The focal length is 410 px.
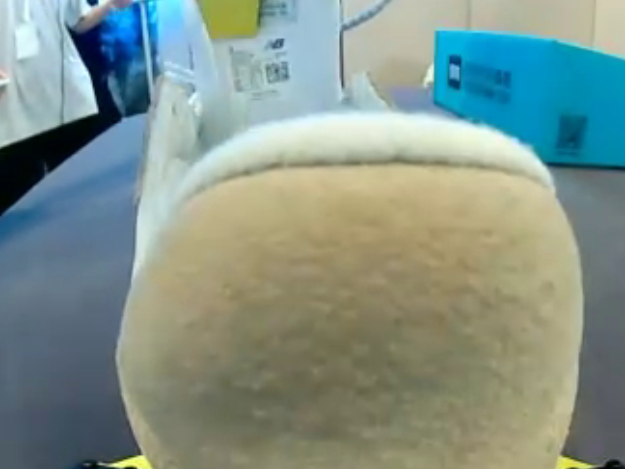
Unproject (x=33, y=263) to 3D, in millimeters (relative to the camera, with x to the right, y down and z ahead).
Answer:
(-235, 14, 283)

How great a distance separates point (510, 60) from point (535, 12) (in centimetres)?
193.9

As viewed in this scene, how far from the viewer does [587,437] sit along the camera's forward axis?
11.5 cm

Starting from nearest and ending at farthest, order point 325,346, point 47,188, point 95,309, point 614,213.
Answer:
point 325,346, point 95,309, point 614,213, point 47,188

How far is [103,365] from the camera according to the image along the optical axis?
0.575 ft

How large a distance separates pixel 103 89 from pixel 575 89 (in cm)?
209.5

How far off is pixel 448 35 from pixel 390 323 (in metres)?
0.672

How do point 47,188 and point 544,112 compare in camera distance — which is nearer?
point 544,112

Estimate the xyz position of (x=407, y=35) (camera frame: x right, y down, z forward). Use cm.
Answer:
(45.4, -103.3, 186.5)

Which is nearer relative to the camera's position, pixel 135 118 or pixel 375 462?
pixel 375 462

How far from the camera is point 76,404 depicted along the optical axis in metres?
0.154

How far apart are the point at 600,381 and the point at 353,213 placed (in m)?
0.165

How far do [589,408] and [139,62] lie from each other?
2229mm

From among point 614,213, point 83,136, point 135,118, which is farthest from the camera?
point 83,136

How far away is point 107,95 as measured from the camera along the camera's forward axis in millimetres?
1860

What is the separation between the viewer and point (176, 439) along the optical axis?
51 mm

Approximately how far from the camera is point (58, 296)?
0.235m

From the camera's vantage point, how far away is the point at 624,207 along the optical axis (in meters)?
0.295

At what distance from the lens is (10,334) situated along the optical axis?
203 mm

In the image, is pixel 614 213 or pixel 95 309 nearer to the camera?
pixel 95 309

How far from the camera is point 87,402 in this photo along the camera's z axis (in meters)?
0.154

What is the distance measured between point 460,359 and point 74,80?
4.612 feet

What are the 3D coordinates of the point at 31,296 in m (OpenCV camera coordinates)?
(-0.203, 0.035, 0.239)
